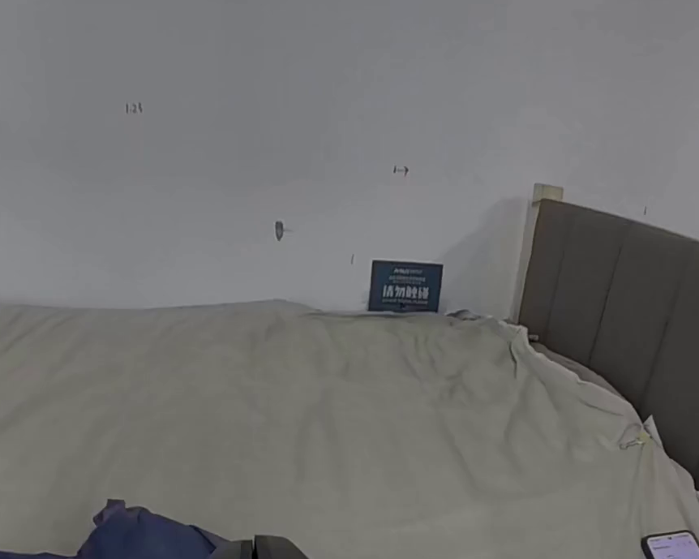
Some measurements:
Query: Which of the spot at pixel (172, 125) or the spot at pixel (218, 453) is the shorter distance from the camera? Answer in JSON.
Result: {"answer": "spot at pixel (218, 453)"}
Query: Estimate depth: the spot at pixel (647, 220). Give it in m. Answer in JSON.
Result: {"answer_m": 1.175}
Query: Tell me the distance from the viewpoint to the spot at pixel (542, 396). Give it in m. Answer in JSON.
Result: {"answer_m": 0.677}
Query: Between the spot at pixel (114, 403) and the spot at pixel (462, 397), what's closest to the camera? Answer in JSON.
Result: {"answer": "spot at pixel (114, 403)"}
